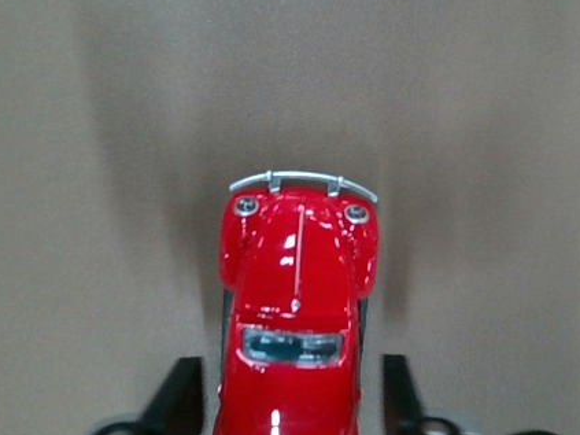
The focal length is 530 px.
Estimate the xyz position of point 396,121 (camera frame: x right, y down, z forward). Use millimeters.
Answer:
(33, -30, 161)

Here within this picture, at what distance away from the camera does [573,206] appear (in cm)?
16.6

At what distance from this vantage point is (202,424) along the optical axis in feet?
0.548

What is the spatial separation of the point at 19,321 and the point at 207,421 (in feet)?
0.239

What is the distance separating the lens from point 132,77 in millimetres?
161

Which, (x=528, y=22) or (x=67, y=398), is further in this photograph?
(x=67, y=398)

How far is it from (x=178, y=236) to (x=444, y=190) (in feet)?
0.284

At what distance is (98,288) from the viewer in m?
0.181

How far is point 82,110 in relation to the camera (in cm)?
16.5

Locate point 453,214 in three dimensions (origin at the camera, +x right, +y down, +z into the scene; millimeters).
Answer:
(53, -1, 169)

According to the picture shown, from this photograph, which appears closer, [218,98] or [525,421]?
[218,98]

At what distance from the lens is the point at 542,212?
167mm

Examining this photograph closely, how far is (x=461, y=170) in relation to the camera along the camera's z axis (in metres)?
0.165

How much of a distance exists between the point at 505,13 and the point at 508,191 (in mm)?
55

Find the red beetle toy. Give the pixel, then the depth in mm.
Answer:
[290,369], 146 mm

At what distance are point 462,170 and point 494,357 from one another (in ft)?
0.220

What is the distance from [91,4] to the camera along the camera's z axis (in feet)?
0.513
